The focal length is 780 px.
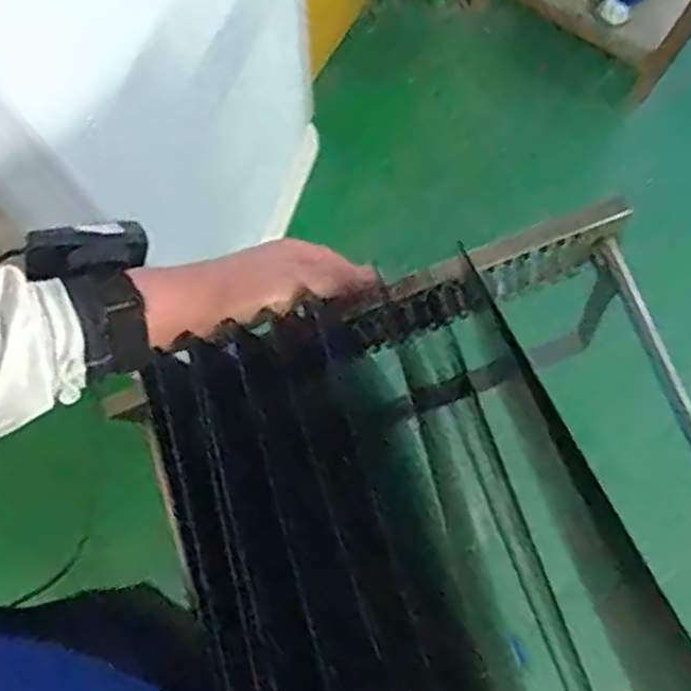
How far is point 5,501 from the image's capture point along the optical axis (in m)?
0.699

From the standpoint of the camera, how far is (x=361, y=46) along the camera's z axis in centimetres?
158.9

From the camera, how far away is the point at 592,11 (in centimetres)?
146.6

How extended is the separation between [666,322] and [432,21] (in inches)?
38.73

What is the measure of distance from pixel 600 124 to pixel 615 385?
1.890 feet

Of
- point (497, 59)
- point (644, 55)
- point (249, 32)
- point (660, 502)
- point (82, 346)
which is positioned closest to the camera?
point (82, 346)

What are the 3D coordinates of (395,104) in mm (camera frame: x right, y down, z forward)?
(107, -515, 1664)

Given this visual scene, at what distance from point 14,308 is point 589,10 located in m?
1.376

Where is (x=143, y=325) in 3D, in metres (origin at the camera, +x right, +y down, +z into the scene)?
(-0.115, -0.011, 0.450)

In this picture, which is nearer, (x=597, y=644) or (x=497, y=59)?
(x=597, y=644)

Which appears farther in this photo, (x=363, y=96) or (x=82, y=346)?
(x=363, y=96)

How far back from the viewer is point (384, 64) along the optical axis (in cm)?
161.2

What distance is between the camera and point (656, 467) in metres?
1.307

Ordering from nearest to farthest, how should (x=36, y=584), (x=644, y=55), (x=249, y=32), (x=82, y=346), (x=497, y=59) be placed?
(x=82, y=346)
(x=36, y=584)
(x=249, y=32)
(x=644, y=55)
(x=497, y=59)

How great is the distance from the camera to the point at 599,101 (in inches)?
61.51

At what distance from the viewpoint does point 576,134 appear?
5.279 feet

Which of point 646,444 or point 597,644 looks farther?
point 646,444

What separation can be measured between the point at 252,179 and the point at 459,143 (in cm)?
76.6

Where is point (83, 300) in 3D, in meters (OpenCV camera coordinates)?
(-0.148, -0.025, 0.449)

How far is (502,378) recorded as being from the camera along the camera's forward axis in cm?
76.5

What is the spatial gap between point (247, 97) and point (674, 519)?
3.101 feet

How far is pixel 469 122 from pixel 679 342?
0.800 meters

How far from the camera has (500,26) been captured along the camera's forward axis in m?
1.548
